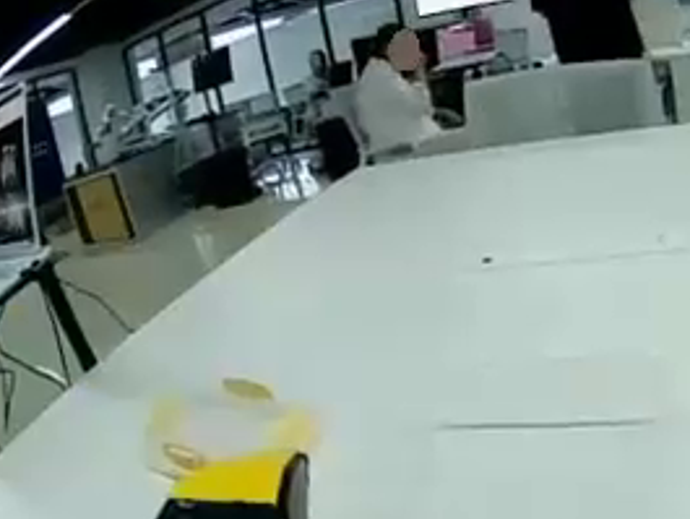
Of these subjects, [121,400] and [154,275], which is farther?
[154,275]

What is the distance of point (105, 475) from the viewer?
45.9 centimetres

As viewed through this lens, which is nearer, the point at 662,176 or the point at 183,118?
the point at 662,176

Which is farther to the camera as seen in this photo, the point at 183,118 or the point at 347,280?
the point at 183,118

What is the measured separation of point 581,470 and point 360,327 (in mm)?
314

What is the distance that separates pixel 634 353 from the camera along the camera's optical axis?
38.8cm

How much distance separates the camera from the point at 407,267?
2.291 ft

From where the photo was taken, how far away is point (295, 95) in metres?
4.737

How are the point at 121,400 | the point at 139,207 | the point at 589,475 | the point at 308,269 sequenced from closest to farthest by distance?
the point at 589,475 → the point at 121,400 → the point at 308,269 → the point at 139,207

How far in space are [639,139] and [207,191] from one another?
4072 millimetres

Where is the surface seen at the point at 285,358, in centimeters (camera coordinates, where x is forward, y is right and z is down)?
(57.3, -6.7, 10.3)

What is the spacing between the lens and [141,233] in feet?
14.100

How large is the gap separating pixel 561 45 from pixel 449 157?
4.093ft

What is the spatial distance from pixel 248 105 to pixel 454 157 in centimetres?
408.4

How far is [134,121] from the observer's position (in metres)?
4.686

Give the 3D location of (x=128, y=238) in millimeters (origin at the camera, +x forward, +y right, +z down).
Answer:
(4349, -1842, -123)

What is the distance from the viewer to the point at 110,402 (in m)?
0.588

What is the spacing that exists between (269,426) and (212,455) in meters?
0.059

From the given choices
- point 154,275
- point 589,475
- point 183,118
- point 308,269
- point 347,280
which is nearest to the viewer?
point 589,475

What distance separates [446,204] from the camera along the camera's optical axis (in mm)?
902

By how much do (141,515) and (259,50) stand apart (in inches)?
197.50

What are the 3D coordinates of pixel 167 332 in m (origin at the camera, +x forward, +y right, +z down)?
(0.734, -0.252, 0.103)

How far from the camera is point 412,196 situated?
1000 millimetres
